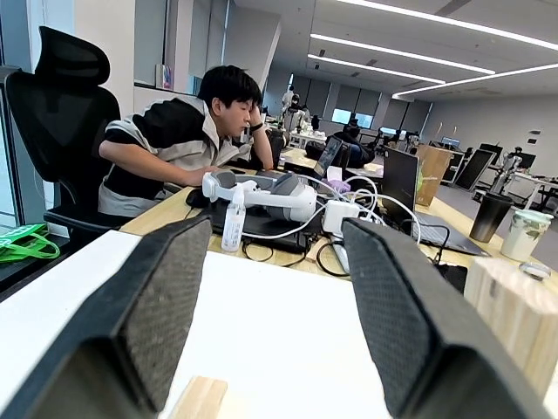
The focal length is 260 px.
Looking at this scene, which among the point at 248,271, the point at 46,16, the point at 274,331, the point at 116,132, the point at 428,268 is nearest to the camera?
the point at 428,268

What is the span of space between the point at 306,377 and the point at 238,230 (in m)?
0.293

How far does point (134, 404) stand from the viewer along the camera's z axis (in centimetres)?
5.8

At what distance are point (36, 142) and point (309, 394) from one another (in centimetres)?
103.0

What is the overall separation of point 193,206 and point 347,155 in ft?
2.424

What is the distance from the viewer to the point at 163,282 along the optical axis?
0.214 ft

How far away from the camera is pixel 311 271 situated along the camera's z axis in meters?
0.540

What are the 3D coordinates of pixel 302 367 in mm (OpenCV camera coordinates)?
(31, 182, 320)

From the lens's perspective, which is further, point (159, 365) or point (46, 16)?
point (46, 16)

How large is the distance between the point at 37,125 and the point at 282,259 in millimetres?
891

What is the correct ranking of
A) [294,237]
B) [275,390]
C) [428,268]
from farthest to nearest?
[294,237] → [275,390] → [428,268]

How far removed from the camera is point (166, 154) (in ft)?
2.962

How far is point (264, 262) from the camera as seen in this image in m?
0.538

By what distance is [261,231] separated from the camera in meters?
0.605

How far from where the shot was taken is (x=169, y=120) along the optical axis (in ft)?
2.845

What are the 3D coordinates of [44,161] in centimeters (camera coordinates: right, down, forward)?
(-72.9, -16.9, 82.4)

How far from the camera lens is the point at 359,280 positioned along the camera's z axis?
0.276 ft

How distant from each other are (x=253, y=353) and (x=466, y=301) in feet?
1.031

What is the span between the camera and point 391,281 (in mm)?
64

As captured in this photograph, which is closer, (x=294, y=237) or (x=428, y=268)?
(x=428, y=268)

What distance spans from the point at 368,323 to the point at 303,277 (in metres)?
0.428

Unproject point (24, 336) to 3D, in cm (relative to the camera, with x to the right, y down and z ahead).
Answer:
(-27.6, 13.2, 28.5)

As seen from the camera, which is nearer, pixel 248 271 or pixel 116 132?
pixel 248 271
